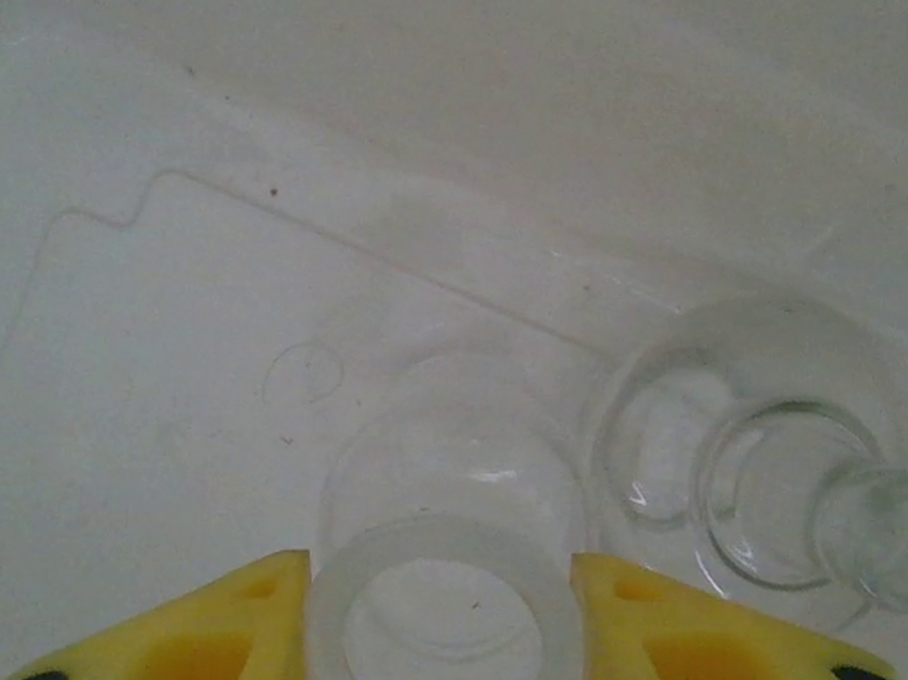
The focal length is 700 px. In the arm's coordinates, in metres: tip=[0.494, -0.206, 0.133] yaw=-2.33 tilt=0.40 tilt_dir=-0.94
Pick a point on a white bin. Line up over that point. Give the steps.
White bin: pixel (97, 365)
Spot straight below the gripper: (446, 596)
Offset right in the image: about -0.085 m
Offset up in the image: about 0.021 m
Image right, in the arm's axes = (cos(yaw), sin(yaw)) = (cos(-2.33), sin(-2.33)) = (-0.688, -0.725)
Image up, in the arm's axes = (-sin(yaw), cos(yaw)) = (0.725, -0.688)
Move = offset right * image right + offset up * image up = -0.085 * (-0.688, -0.725) + 0.021 * (0.725, -0.688) = (0.074, 0.047) m
Target = tip + move = (0.494, -0.206) + (0.074, 0.047) = (0.568, -0.159) m
Distance to move = sqrt(0.074^2 + 0.047^2) = 0.088 m
Lined up to begin with (within 0.02 m)? 0.088 >= 0.02, so no
